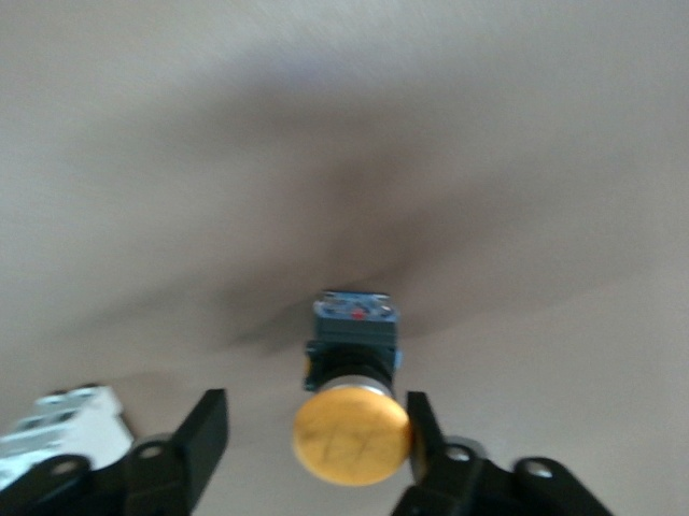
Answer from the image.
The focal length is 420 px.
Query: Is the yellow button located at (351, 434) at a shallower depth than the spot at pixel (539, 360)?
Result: yes
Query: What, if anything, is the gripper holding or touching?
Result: Nothing clearly held; possibly touching the yellow-capped part
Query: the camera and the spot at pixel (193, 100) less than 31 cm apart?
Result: yes
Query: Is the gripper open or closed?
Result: Open
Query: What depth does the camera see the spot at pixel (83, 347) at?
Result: around 20.3 cm
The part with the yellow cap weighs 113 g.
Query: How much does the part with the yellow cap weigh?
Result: 113 g
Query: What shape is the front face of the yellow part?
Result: The front face of the yellow part is round.
